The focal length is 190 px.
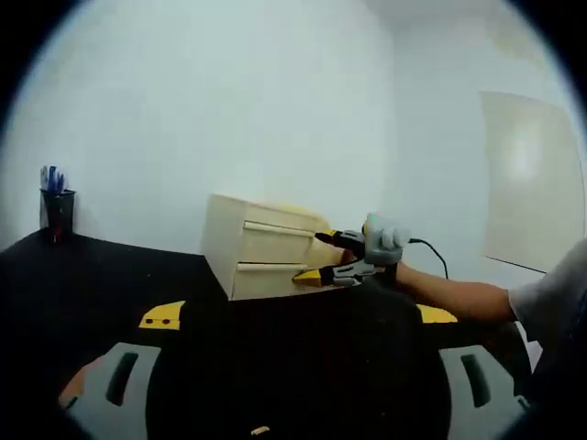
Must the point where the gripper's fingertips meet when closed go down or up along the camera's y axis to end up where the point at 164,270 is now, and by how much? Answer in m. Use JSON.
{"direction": "down", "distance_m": 0.037}

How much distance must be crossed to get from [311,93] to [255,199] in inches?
14.93

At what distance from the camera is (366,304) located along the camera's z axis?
34.0 cm

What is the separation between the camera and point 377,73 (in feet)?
2.38

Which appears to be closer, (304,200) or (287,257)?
(287,257)

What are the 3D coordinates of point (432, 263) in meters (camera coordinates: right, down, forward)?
(0.556, 0.179, 0.646)

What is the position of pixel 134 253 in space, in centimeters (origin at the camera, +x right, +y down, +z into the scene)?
(-32.3, 6.6, 28.0)

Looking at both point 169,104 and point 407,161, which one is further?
point 407,161

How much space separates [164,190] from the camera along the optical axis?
342mm

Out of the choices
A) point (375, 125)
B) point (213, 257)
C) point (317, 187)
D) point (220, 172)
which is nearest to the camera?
point (213, 257)

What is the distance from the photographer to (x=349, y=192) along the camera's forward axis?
70.6cm

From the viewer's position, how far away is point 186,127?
342 mm

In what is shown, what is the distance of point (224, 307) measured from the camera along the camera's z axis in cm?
23.2

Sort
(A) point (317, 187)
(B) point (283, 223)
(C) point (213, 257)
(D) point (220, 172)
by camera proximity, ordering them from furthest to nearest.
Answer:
(A) point (317, 187) → (D) point (220, 172) → (C) point (213, 257) → (B) point (283, 223)

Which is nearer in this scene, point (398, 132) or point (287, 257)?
point (287, 257)

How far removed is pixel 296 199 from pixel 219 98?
350 millimetres

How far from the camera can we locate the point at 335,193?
25.85 inches

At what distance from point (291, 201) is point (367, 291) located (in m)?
0.32

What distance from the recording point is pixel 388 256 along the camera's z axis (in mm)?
277

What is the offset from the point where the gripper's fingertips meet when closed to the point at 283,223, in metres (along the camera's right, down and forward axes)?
(-0.018, -0.046, 0.165)

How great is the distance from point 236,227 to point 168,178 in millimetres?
230

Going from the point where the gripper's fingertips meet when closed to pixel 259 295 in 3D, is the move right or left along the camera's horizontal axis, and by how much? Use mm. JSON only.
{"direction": "left", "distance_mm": 58}

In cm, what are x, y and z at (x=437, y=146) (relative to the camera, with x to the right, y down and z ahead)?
(62.8, -33.0, 65.5)

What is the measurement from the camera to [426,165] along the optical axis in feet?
2.31

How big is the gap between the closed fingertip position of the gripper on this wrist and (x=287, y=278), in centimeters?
19.7

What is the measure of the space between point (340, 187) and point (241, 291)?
51.5 centimetres

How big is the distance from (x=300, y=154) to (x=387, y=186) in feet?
1.71
